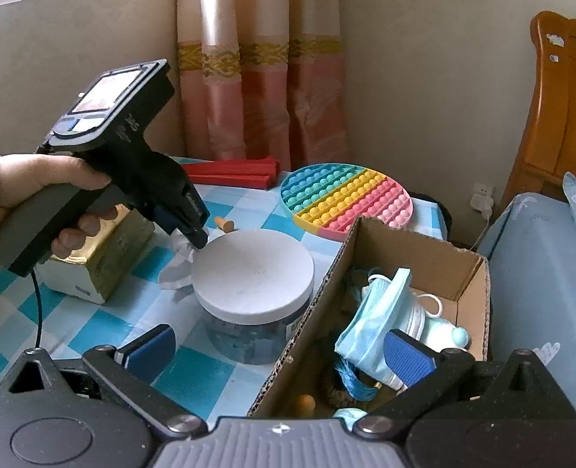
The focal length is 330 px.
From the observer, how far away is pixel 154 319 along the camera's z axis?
0.28 meters

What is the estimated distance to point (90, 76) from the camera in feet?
1.36

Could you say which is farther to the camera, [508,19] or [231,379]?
[508,19]

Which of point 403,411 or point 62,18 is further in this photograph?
point 62,18

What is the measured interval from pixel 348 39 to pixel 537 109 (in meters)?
0.63

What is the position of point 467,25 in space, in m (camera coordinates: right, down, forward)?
(0.558, -0.661, 0.742)

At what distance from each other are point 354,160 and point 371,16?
53.1cm

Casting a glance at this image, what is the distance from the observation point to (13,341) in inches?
9.44

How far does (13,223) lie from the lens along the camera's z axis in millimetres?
151

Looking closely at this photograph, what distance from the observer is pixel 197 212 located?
0.26 metres

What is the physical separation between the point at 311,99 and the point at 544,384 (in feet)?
2.76

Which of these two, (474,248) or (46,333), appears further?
(474,248)

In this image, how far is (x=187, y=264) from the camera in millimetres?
327

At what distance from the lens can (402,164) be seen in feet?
3.61

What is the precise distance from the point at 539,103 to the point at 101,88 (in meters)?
1.02

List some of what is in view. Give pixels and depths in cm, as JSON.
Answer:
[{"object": "cardboard box", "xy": [418, 252], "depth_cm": 29.0}, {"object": "white-lidded jar", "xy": [252, 267], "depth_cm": 24.8}, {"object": "blue face mask", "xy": [373, 312], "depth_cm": 22.1}]

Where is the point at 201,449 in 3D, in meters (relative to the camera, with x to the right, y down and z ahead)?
(-0.016, 0.041, 0.051)

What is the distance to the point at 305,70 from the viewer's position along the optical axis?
0.73 meters
